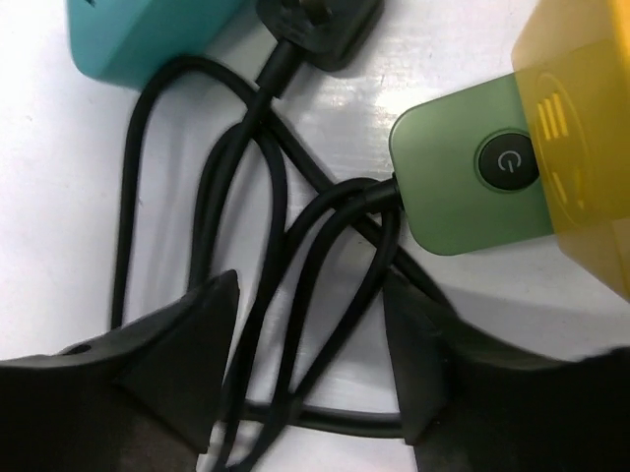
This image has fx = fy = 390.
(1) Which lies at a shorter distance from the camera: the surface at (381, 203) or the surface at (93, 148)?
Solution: surface at (381, 203)
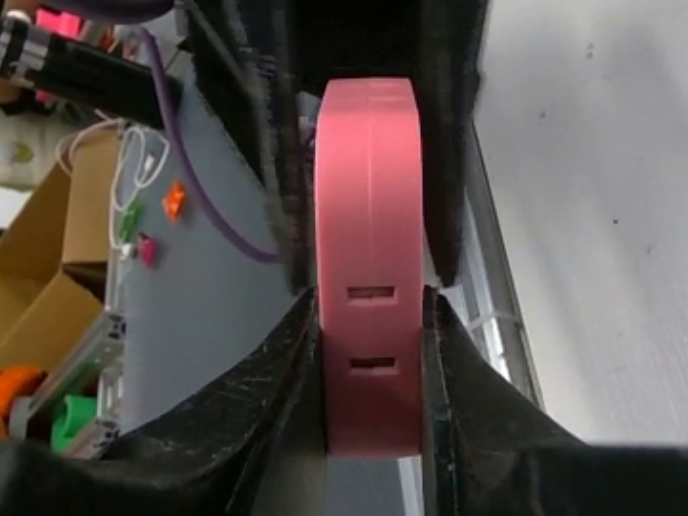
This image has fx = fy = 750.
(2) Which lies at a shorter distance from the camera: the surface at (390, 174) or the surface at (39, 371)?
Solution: surface at (390, 174)
